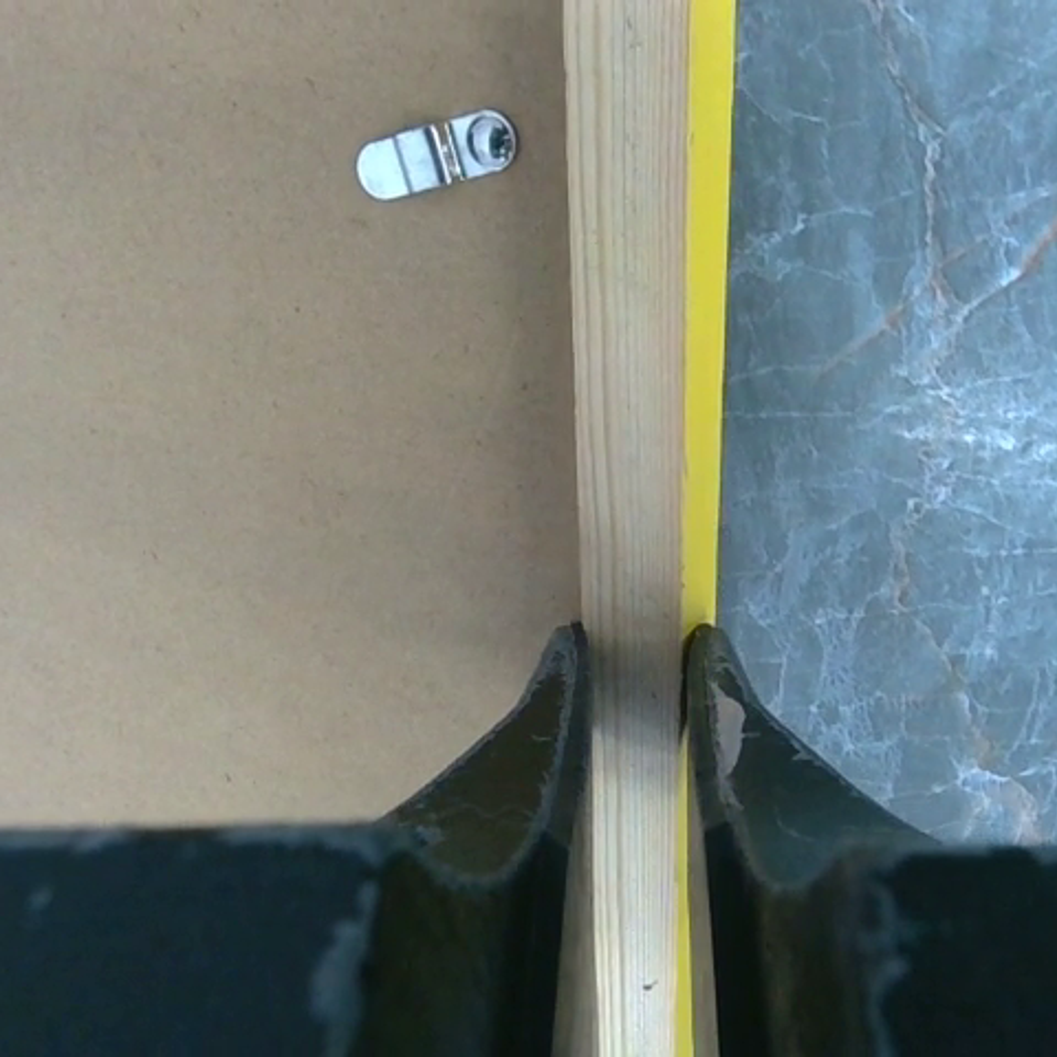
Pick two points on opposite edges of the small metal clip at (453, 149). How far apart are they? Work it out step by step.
Physical span ≈ 3.1 cm
Edge pixels: (356, 177), (513, 133)
Span in the image = √((513 - 356)² + (177 - 133)²) = 163 px
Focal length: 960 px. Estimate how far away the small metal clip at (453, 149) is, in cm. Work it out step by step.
Depth = focal length · physical span / span in the image = 960 · 3.1 / 163 = 18.3 cm
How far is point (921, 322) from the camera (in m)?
0.184
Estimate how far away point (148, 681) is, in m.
0.237
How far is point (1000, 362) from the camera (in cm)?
18.6
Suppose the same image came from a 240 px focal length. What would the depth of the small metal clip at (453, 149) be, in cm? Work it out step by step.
Depth = focal length · physical span / span in the image = 240 · 3.1 / 163 = 4.6 cm
